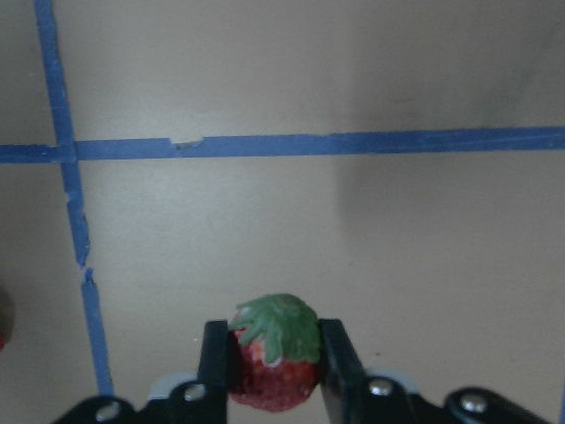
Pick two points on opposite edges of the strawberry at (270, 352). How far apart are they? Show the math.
Actual size ≈ 2.5 cm
Edges: (237, 352), (319, 353)
Size in the image = √((319 − 237)² + (353 − 352)²) = 82 px
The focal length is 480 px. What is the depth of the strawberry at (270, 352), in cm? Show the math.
Distance from the camera = focal length × actual size ÷ size in the image = 480 × 2.5 ÷ 82 = 14.6 cm
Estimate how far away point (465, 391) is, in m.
0.109
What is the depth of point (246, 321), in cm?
15.0
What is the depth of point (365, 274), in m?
0.230
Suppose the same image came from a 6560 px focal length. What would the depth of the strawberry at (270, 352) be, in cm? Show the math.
Distance from the camera = focal length × actual size ÷ size in the image = 6560 × 2.5 ÷ 82 = 200.0 cm
